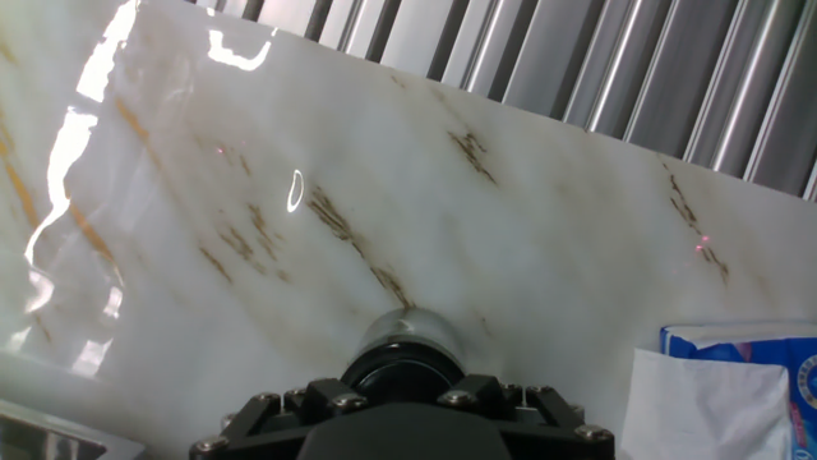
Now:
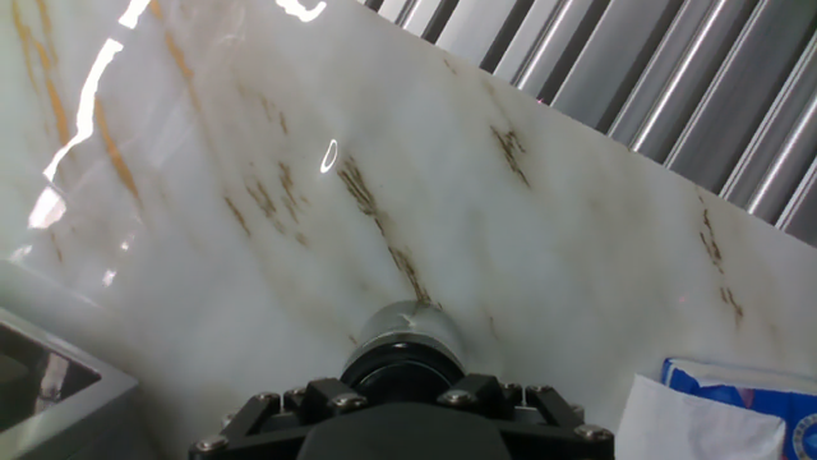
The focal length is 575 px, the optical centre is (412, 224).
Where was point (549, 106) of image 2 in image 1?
[501, 103]
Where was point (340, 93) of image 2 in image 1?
[296, 127]
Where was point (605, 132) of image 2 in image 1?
[560, 118]
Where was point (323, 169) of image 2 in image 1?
[292, 204]
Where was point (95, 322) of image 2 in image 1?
[93, 395]
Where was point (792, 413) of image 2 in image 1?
[792, 358]
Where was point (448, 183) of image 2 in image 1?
[417, 194]
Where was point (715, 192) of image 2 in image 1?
[678, 157]
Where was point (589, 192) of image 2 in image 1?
[555, 179]
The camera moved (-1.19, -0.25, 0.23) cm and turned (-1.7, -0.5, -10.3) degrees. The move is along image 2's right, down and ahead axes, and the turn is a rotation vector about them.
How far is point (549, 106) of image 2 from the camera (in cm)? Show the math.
In image 1: (501, 103)
Lens distortion: small
With the camera's turn undone = (501, 103) rotated by (1.7, 0.5, 10.3) degrees = (529, 103)
Parallax in x = 529 - 549 = -20 px
Pixels from centre = 529 - 412 = 117 px
Depth = (focal length * move right - pixels from centre * move ahead) / parallax = (575 * (-1.19) - 117 * 0.23) / (-20) = (-684.25 - 26.91) / (-20) = -711.16 / (-20) = 35.6 cm
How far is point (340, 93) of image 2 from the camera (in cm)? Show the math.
In image 1: (296, 127)
Lens distortion: small
With the camera's turn undone = (296, 127) rotated by (1.7, 0.5, 10.3) degrees = (321, 91)
Parallax in x = 321 - 340 = -19 px
Pixels from centre = 321 - 412 = -91 px
Depth = (focal length * move right - pixels from centre * move ahead) / parallax = (575 * (-1.19) - (-91) * 0.23) / (-19) = (-684.25 - (-20.93)) / (-19) = -663.32 / (-19) = 34.9 cm
